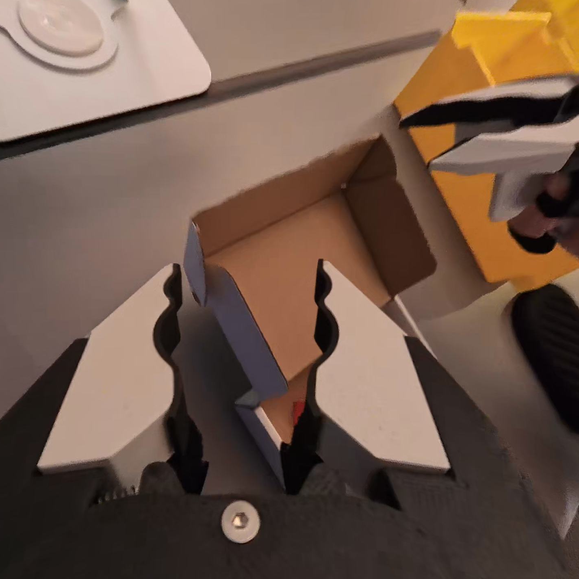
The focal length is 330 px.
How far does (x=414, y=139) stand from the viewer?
0.45 meters

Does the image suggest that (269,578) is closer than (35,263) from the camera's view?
Yes

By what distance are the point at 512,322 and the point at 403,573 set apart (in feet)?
1.56

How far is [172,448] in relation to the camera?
74 millimetres

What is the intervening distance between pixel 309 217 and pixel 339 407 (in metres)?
0.19

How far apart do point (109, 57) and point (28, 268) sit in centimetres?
19.9

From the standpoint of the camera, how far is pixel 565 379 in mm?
433

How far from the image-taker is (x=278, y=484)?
25.5cm

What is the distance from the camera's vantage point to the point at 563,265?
0.37 m

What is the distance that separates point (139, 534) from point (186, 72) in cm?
36.9

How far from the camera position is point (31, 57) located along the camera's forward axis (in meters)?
0.24

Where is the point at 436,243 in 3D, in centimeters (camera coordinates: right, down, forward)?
(17.2, -5.5, 42.1)

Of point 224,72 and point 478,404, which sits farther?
point 478,404

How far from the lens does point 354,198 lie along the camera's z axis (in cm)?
26.7

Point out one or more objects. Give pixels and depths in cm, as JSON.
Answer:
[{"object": "yellow bin", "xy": [472, 209], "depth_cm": 42.4}, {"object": "mailer box", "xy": [304, 263], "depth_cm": 24.2}]

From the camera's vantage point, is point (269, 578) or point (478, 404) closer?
point (269, 578)

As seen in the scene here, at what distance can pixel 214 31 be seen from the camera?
34.4 centimetres

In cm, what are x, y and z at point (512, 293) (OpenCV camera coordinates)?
(28.2, 0.6, 46.3)
